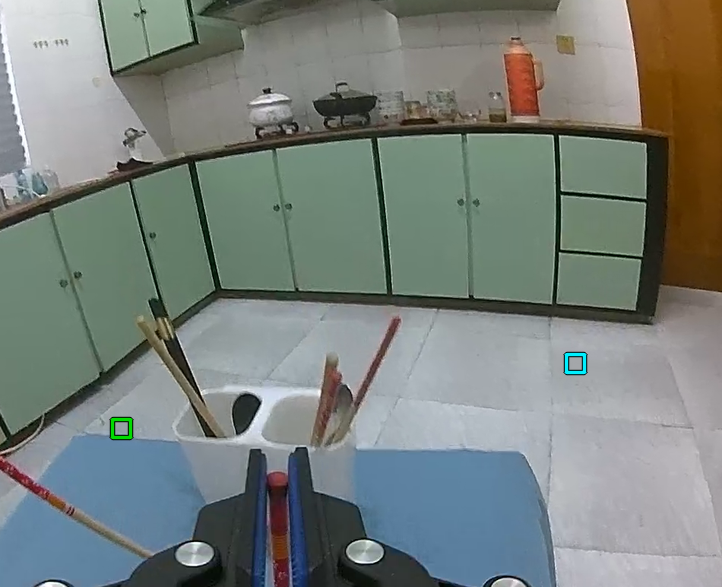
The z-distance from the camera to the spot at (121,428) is 4.5 ft.
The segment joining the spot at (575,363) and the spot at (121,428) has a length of 5.2 ft.
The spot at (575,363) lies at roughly 5.0 ft from the camera.
